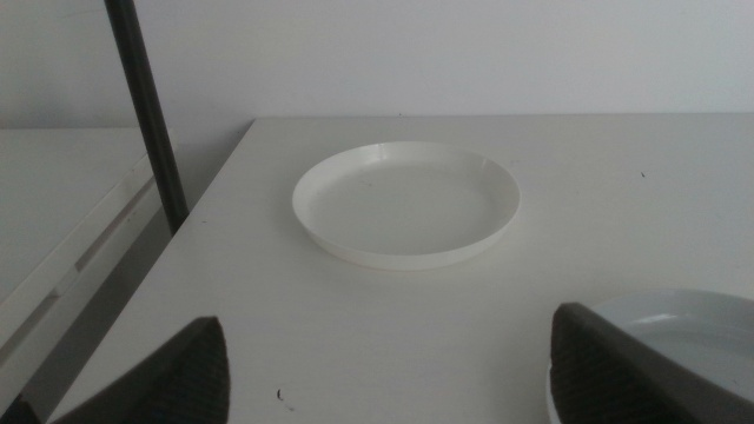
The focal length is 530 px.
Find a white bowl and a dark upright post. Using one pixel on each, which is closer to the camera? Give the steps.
White bowl: at (407, 203), depth ≈ 47.5 cm
Dark upright post: at (149, 112), depth ≈ 42.7 cm
Comparison: 42.7 < 47.5
Closer: dark upright post
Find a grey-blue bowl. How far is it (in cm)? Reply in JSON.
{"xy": [695, 336], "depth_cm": 32.4}
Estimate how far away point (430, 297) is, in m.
0.37
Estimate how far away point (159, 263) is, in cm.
41.5
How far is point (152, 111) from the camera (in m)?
0.43
